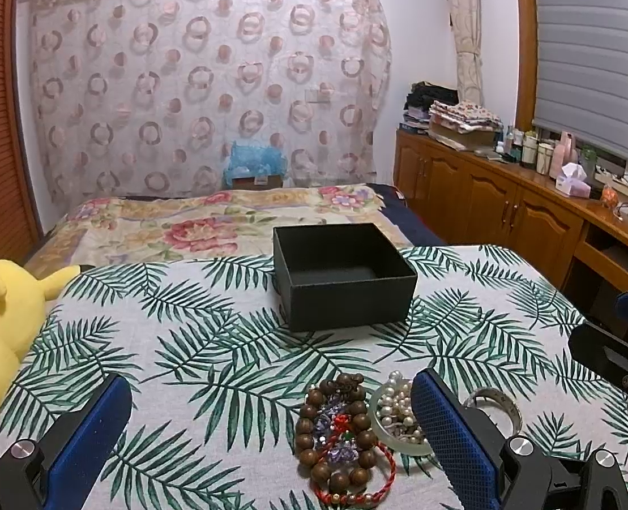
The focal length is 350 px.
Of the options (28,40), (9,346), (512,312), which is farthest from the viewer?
(28,40)

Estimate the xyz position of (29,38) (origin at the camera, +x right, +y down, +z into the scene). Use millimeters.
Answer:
(-1700, -1430, 1304)

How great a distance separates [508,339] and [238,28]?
212.8cm

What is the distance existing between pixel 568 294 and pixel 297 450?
1.437 meters

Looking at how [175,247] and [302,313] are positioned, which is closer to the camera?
[302,313]

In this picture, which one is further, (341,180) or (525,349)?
(341,180)

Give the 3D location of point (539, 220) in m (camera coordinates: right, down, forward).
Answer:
(0.953, -0.158, 1.241)

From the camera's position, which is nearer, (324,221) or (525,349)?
(525,349)

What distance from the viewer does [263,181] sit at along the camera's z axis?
6.608 feet

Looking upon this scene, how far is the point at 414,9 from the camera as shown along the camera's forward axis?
1.895 metres

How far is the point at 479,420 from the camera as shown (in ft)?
0.259

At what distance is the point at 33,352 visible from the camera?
0.855 ft

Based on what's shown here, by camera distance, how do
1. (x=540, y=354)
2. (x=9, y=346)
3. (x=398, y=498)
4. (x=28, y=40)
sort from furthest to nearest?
(x=28, y=40) > (x=9, y=346) > (x=540, y=354) > (x=398, y=498)

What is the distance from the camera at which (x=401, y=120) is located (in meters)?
2.280

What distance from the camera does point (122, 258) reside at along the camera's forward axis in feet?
3.255

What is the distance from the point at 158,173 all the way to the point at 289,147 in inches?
33.32

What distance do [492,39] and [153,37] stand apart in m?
2.072

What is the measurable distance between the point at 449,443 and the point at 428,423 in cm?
1.5

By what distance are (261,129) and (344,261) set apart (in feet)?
6.110

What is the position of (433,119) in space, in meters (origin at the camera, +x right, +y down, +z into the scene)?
(0.718, -0.800, 1.866)

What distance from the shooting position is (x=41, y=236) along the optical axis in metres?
1.091

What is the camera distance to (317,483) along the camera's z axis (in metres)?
0.197

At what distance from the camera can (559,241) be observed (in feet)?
3.754
